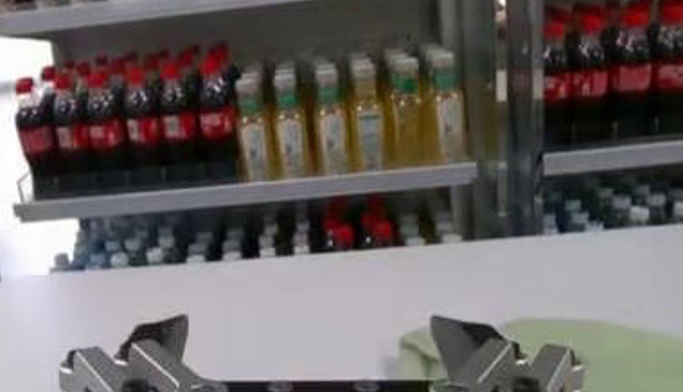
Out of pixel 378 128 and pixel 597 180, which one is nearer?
pixel 378 128

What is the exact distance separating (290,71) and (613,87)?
0.600m

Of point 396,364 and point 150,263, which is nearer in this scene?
point 396,364

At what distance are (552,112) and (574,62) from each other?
3.84 inches

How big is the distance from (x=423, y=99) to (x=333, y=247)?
0.337 meters

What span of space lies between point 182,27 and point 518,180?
826 millimetres

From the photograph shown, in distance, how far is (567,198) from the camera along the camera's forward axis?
1.350 m

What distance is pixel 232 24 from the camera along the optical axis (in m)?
1.353

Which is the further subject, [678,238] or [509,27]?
[509,27]

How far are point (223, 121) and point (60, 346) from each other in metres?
0.691

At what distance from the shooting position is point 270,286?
1.783 ft

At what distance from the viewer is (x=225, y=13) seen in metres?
1.343

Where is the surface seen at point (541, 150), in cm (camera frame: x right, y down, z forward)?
(33.7, -7.9, 104.1)

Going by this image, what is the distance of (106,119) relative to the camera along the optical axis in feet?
3.560

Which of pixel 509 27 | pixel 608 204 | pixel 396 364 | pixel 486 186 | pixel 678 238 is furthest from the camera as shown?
pixel 608 204

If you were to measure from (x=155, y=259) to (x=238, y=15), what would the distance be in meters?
0.593

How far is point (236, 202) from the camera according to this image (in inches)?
44.35

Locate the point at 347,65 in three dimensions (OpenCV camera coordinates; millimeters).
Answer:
(9, -257, 1166)

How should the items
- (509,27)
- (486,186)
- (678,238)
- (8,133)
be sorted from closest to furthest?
(678,238)
(509,27)
(486,186)
(8,133)

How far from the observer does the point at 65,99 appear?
3.539 feet

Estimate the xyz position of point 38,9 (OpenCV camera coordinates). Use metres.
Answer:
(-0.560, -0.343, 1.025)

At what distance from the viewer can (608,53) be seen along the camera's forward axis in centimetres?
112.8

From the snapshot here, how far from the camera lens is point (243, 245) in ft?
4.135
